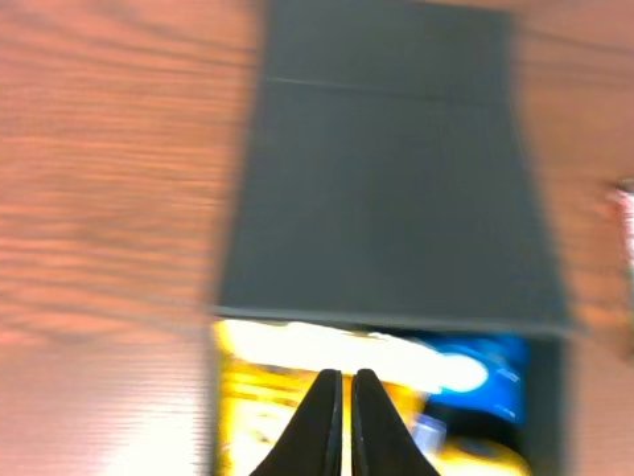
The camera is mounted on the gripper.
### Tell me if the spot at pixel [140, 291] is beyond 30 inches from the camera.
No

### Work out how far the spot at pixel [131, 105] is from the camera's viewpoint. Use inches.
Approximately 12.5 inches

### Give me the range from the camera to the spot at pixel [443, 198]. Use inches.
Approximately 10.5 inches

